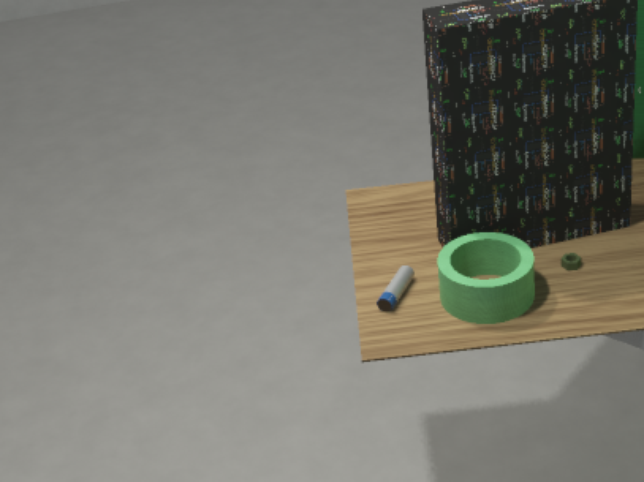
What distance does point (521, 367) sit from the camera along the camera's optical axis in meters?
2.105

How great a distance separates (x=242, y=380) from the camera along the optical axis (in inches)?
85.33

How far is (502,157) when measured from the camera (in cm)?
124.9

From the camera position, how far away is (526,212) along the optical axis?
1294mm

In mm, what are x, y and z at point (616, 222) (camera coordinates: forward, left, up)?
(1328, -341, 21)

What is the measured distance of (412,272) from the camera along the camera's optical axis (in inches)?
50.68

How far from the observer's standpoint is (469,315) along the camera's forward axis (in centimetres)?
121.7

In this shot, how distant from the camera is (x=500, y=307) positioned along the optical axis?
3.955ft

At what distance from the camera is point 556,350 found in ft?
6.999

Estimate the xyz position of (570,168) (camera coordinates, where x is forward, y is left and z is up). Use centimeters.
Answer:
(127.6, -27.6, 8.0)

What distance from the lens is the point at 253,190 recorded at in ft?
8.987

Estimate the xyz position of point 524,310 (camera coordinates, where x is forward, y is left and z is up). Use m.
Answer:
(1.224, -0.214, -0.074)
